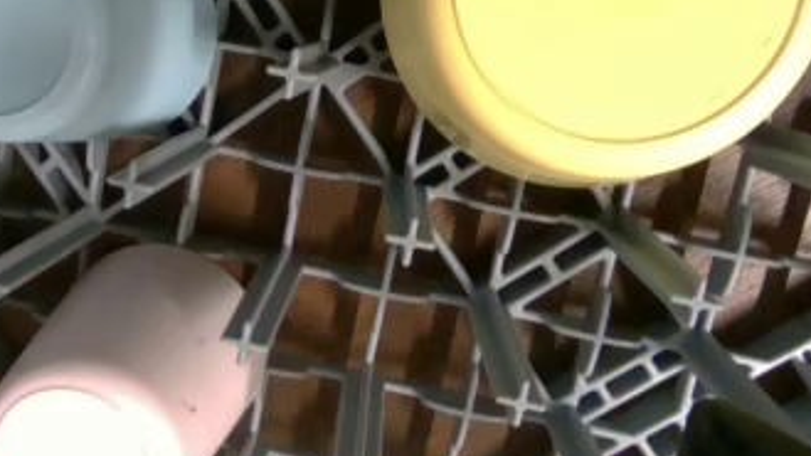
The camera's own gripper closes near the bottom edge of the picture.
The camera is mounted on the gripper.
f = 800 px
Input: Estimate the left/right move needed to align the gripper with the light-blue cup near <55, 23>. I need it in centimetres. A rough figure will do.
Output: Should be 6 centimetres left.
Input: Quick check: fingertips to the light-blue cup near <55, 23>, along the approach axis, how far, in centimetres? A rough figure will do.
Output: Something like 12 centimetres.
